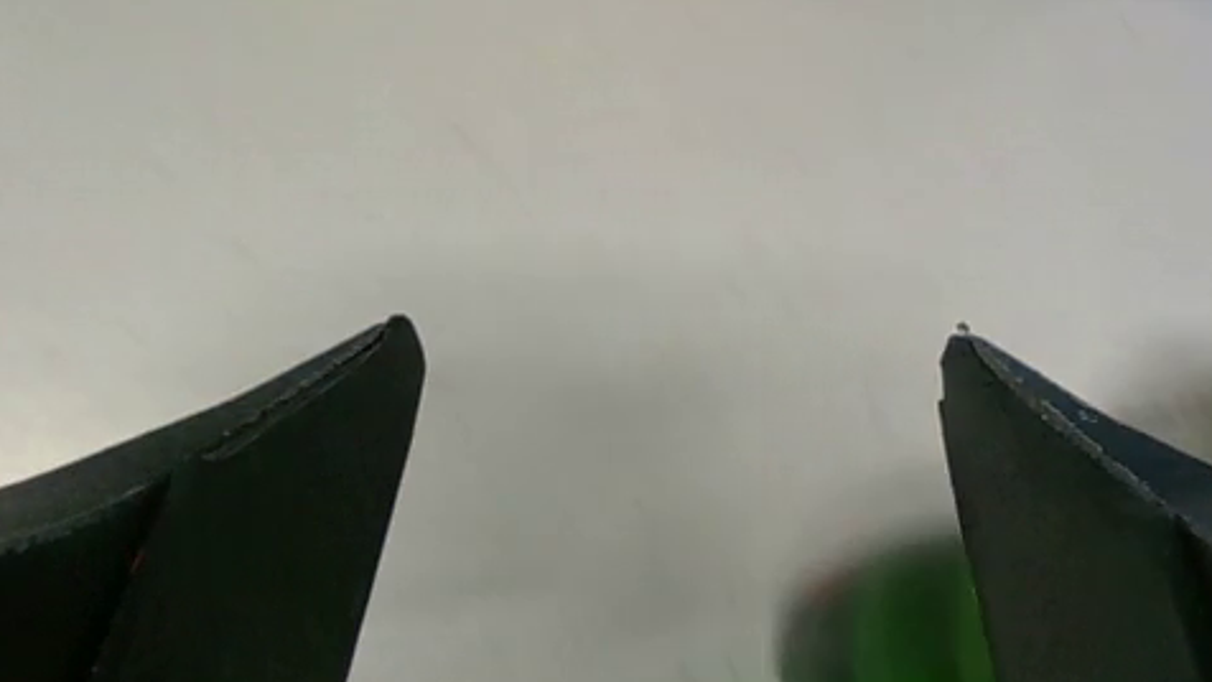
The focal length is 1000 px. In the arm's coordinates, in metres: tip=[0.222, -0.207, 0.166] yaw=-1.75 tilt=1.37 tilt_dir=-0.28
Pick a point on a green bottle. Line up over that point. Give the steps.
Green bottle: pixel (887, 662)
Going straight down, the gripper lands at: (447, 524)
Gap right in the image ≈ 0.094 m
Gap up in the image ≈ -0.036 m
Image right, in the arm's axes = (cos(yaw), sin(yaw)) = (cos(-1.75), sin(-1.75)) = (-0.178, -0.984)
Image up, in the arm's axes = (-sin(yaw), cos(yaw)) = (0.984, -0.178)
Move = gap right × image right + gap up × image up = 0.094 × (-0.178, -0.984) + (-0.036) × (0.984, -0.178) = (-0.052, -0.086) m
Target = tip + move = (0.222, -0.207) + (-0.052, -0.086) = (0.170, -0.293) m
Distance to move = √((-0.052)² + (-0.086)²) = 0.100 m
Lined up already (within 0.02 m)? 0.100 ≥ 0.02, so no
